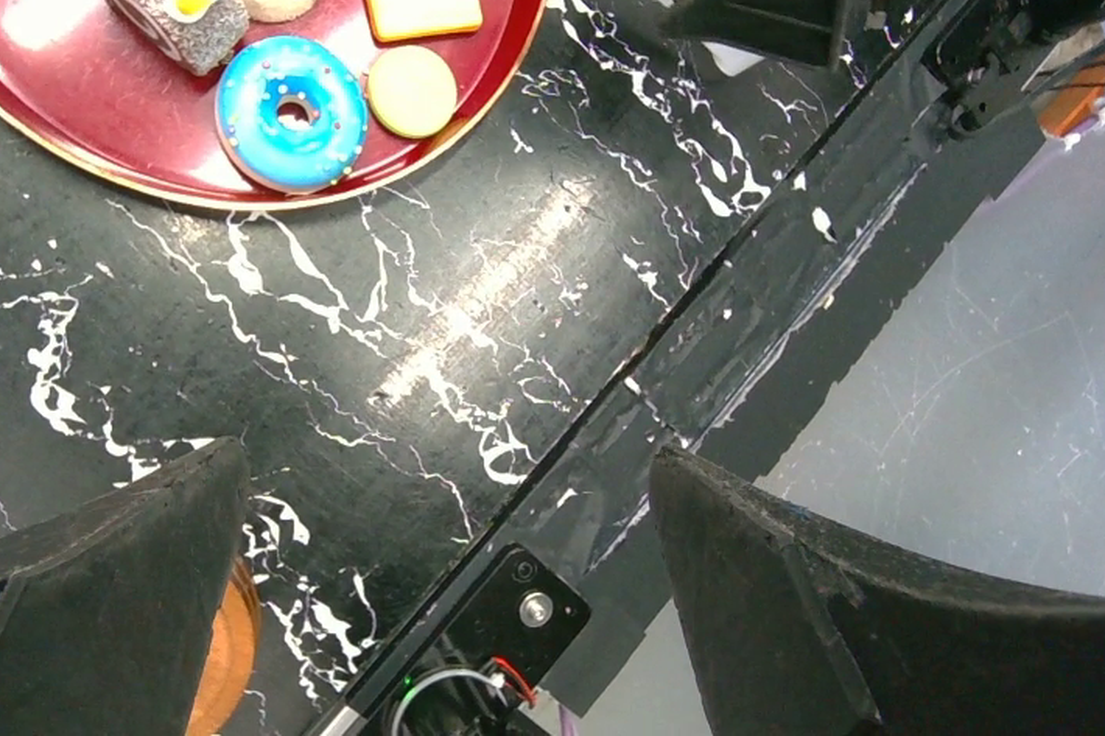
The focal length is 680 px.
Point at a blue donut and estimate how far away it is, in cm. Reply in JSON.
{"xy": [296, 159], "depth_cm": 29.7}
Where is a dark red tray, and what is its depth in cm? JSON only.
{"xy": [39, 47], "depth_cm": 29.3}
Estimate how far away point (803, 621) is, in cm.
8.3
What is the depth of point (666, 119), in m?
0.387
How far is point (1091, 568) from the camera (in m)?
0.531
